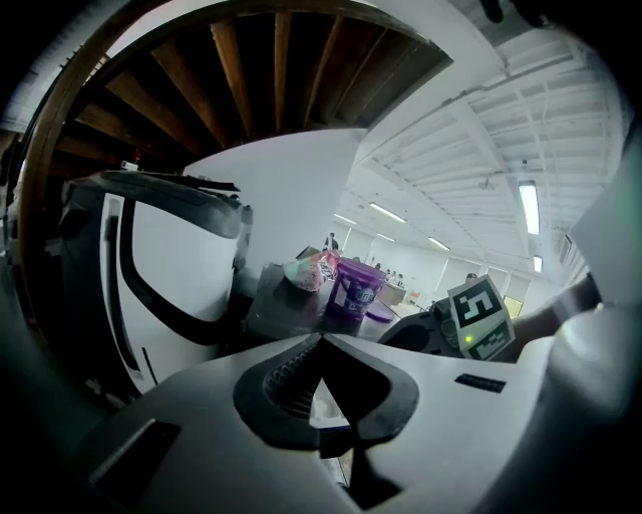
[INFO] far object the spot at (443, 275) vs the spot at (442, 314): spot at (443, 275)
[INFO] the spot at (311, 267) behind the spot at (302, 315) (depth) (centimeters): 19
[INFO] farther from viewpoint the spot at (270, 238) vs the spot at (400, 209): spot at (400, 209)
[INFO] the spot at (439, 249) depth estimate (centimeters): 460
